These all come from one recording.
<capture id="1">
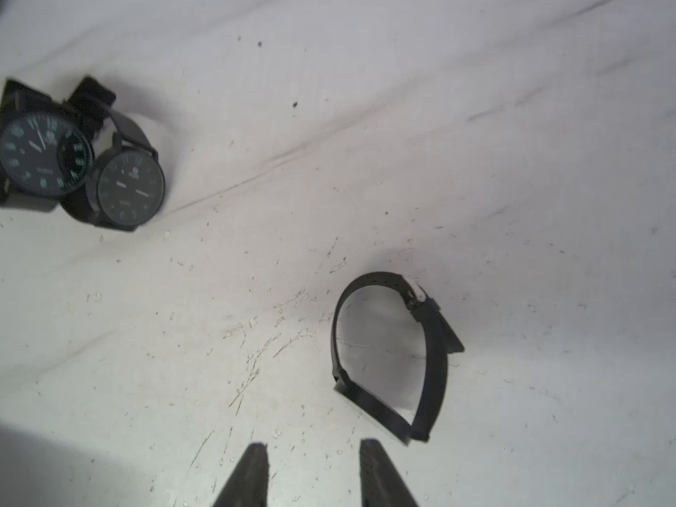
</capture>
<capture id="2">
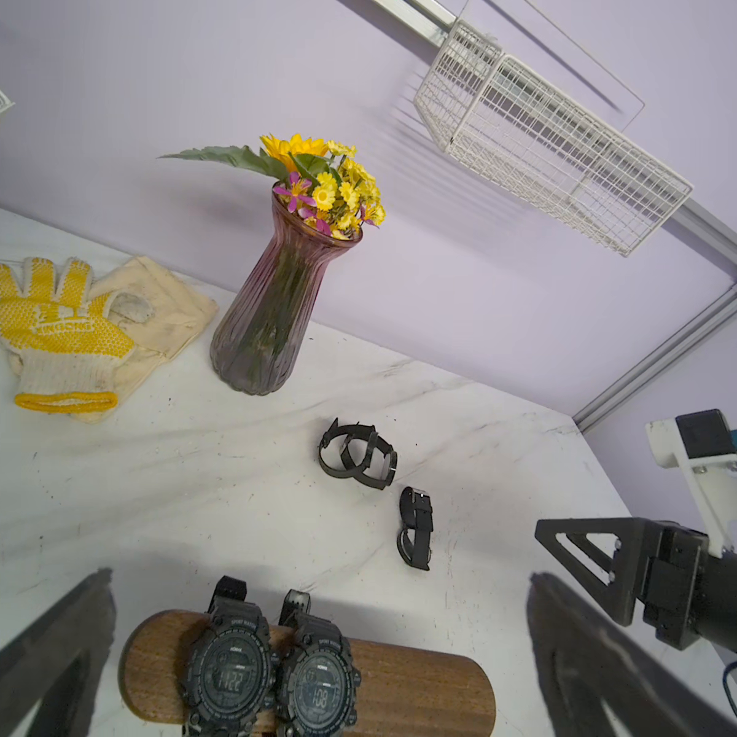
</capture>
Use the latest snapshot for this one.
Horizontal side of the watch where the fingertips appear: right
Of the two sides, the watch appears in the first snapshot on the left.
